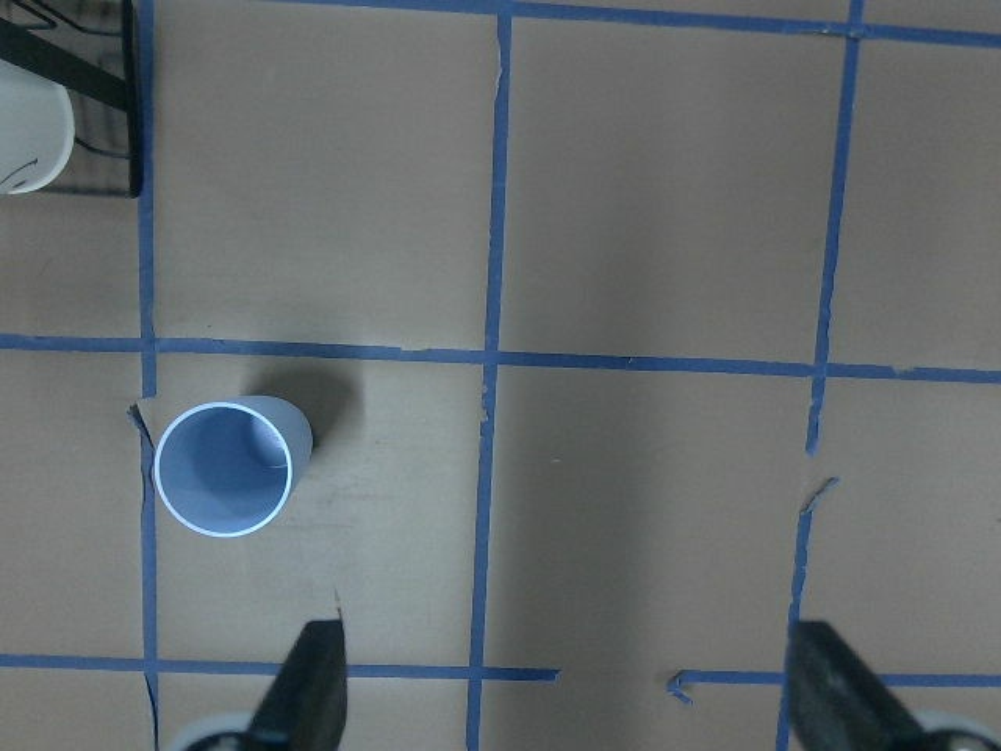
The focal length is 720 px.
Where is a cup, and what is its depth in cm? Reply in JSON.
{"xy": [230, 460], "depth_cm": 50.0}
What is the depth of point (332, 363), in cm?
51.7
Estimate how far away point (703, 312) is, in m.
0.521
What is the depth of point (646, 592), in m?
0.544
